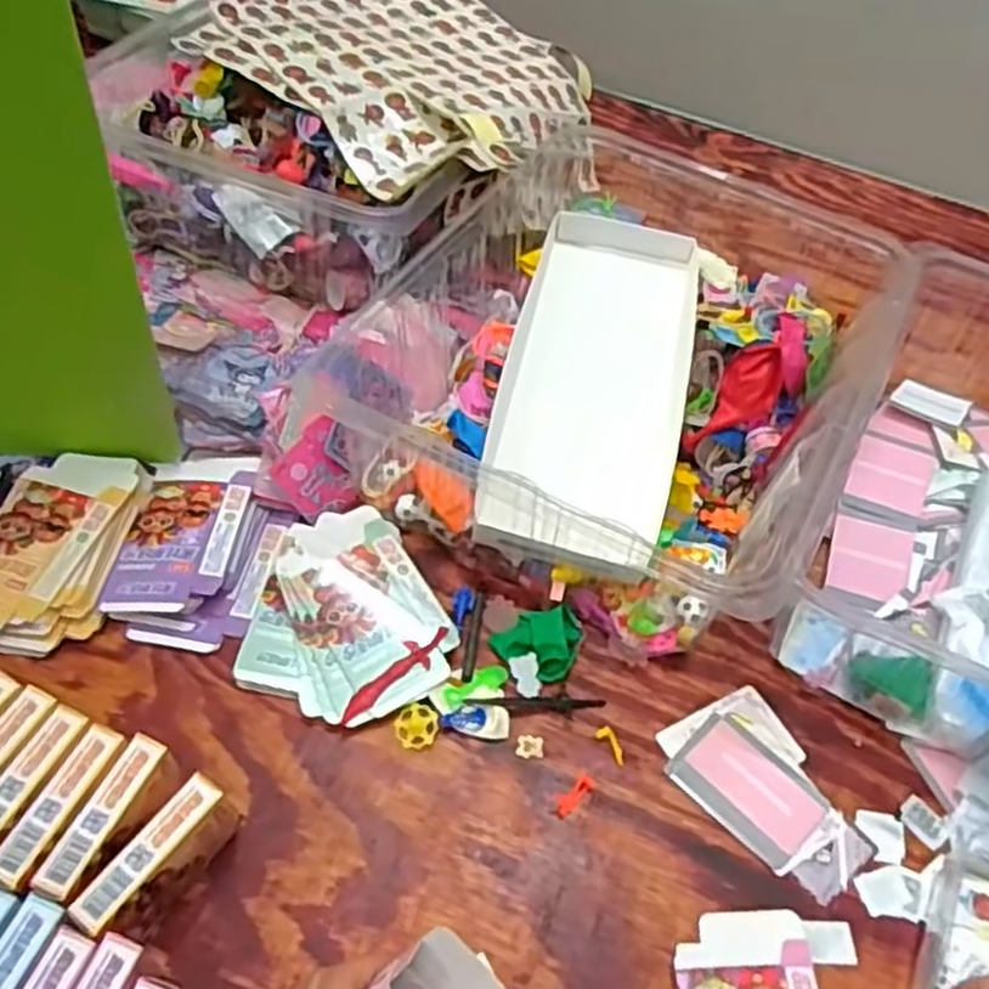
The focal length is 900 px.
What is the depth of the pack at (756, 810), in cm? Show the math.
Endpoints: (691, 736), (852, 879)
Actual size: about 14.5 cm
Apparent size = sqrt((852 - 691)^2 + (879 - 736)^2) = 215 px
Distance = focal length * actual size / apparent size = 900 * 14.5 / 215 = 60.7 cm
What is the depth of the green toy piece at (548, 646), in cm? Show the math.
Endpoints: (488, 641), (581, 641)
Actual size: about 6.8 cm
Apparent size = 581 - 488 = 93 px
Distance = focal length * actual size / apparent size = 900 * 6.8 / 93 = 65.8 cm
